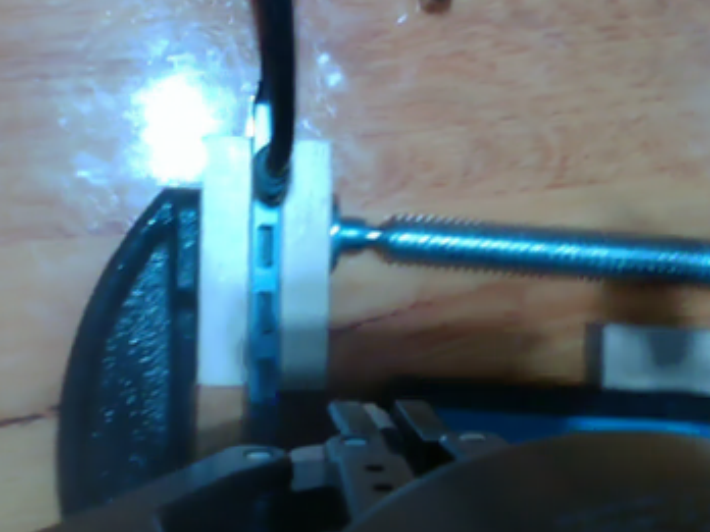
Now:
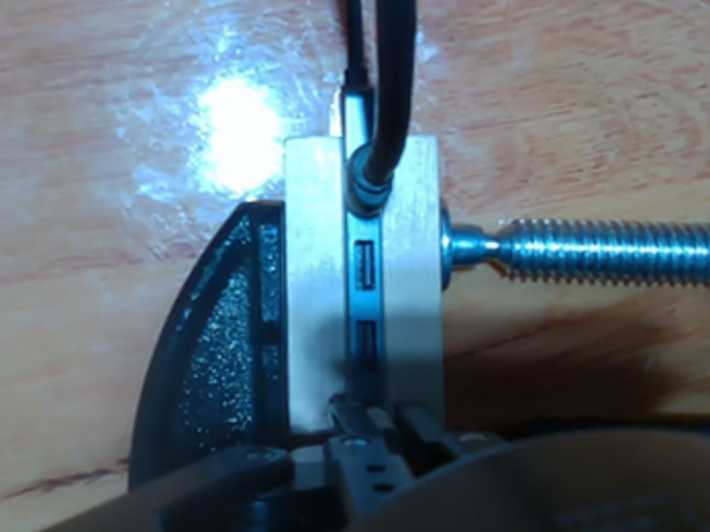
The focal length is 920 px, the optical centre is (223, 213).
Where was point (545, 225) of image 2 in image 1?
[420, 220]
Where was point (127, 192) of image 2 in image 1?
[66, 174]
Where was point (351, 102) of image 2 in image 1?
[262, 109]
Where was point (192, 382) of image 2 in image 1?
[116, 340]
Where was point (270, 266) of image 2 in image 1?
[186, 243]
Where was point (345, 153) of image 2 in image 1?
[253, 151]
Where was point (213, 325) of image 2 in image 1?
[136, 291]
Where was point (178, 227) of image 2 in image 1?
[109, 207]
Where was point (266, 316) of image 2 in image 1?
[180, 285]
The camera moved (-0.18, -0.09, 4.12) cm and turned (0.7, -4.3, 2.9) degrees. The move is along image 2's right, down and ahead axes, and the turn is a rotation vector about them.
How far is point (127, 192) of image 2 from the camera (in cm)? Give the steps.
In image 1: (66, 174)
Lens distortion: small
Without the rotation = (66, 174) rotated by (-0.7, 4.3, -2.9) degrees = (135, 192)
Disparity in x = 135 - 127 = 8 px, too small to triangulate
Depth: about 26.1 cm
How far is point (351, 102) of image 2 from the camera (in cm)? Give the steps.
In image 1: (262, 109)
Lens distortion: small
Without the rotation = (262, 109) rotated by (-0.7, 4.3, -2.9) degrees = (326, 116)
Disparity in x = 326 - 351 = -25 px
Pixels from centre = 326 - 223 = 103 px
Depth = (focal length * move right - pixels from centre * move ahead) / disparity = (920 * (-0.18) - 103 * 4.12) / (-25) = (-165.6 - 424.36) / (-25) = -589.96 / (-25) = 23.6 cm
